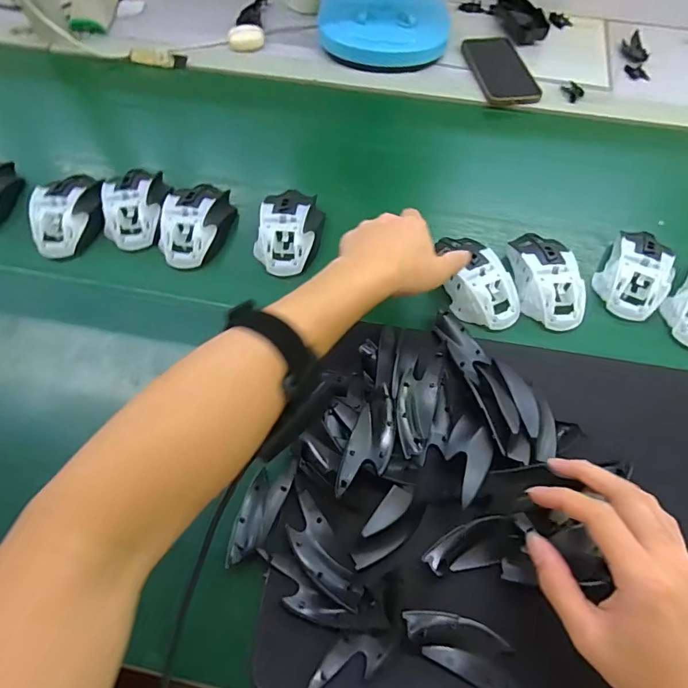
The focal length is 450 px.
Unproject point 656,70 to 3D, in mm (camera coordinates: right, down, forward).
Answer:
(465, -406, 670)

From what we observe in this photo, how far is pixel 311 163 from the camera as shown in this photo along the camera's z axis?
108.7 cm

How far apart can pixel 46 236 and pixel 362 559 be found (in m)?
0.461

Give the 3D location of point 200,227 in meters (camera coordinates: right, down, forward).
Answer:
(-0.152, -0.123, 0.478)

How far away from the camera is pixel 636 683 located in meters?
0.238

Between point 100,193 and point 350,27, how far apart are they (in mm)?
434

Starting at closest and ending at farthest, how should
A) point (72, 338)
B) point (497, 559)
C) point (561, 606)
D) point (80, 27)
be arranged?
point (561, 606), point (497, 559), point (72, 338), point (80, 27)

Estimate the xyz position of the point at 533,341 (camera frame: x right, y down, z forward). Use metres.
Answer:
(0.189, -0.002, 0.450)

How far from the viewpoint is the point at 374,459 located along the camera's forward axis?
353 millimetres

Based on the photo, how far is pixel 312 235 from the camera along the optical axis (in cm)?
48.0

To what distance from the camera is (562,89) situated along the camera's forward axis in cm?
63.7

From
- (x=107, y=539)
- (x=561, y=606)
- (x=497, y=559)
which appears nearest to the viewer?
(x=107, y=539)

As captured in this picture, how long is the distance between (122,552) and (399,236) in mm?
279

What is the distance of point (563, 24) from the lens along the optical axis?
739 mm

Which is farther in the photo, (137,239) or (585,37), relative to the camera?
(585,37)

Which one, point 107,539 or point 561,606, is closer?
point 107,539

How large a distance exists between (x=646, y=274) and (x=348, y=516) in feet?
1.212

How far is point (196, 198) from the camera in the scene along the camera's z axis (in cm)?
49.1

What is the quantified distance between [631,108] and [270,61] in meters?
0.526

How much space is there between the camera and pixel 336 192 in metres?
1.113

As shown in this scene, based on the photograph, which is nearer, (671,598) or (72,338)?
(671,598)

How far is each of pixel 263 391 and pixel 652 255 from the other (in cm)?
41.7

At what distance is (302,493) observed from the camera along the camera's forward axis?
0.356m
